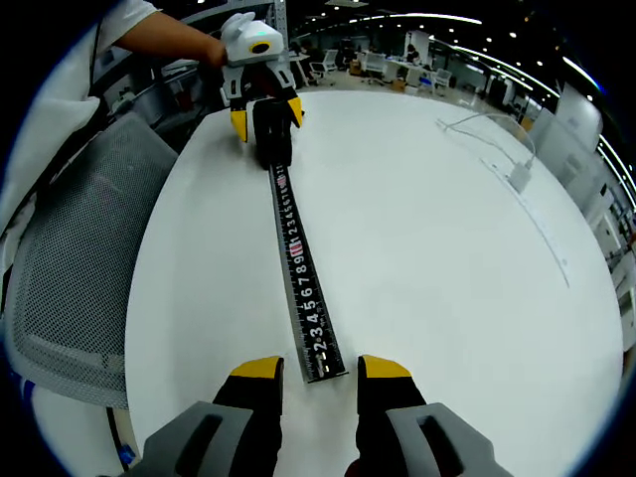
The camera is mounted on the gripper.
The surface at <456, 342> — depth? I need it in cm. 13.0
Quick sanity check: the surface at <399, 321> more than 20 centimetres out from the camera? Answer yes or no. No
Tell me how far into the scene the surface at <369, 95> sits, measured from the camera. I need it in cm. 41.4
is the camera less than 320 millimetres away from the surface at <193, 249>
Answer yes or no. Yes
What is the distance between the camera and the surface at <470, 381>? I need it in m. 0.111
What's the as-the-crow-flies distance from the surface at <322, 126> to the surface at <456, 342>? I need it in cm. 34.7
